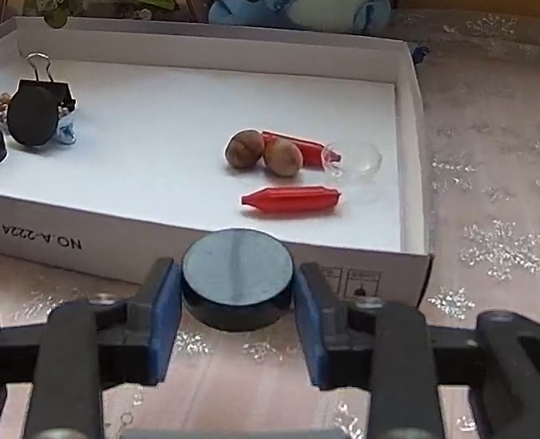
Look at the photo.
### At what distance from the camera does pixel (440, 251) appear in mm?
269

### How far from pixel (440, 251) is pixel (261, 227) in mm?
84

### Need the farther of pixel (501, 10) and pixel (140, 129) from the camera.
pixel (501, 10)

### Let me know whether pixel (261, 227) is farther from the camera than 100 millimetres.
yes

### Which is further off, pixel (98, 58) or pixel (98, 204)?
pixel (98, 58)

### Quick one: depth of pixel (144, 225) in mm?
220

